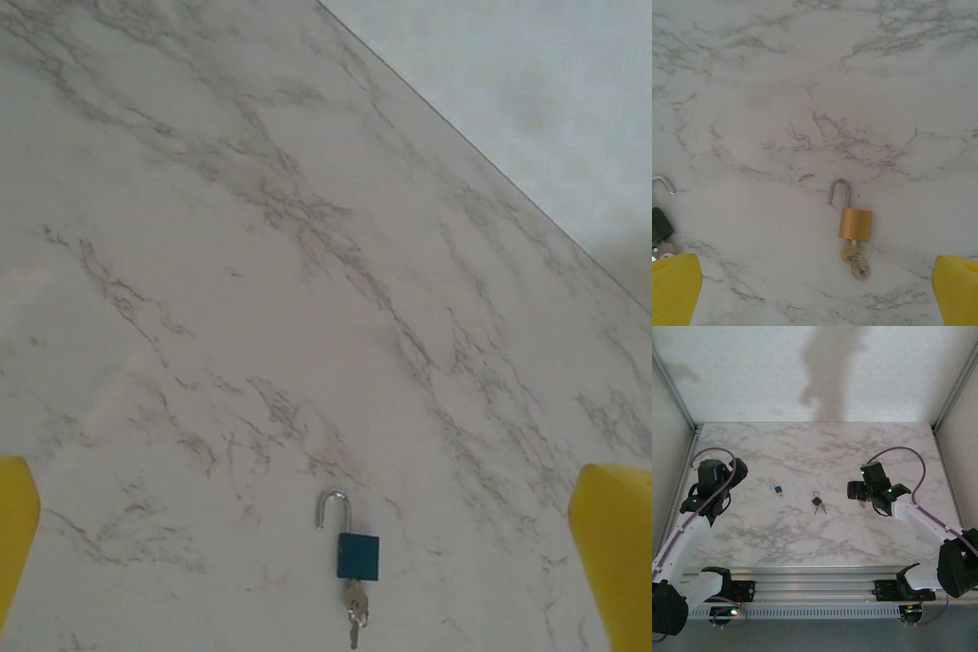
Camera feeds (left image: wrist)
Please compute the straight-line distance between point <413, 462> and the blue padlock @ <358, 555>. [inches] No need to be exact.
3 in
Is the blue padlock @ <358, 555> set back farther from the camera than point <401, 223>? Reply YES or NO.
NO
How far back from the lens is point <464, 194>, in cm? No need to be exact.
48 cm
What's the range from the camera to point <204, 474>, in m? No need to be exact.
0.28 m
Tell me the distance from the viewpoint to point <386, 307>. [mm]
391 mm
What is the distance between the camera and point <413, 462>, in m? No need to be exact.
0.36 m
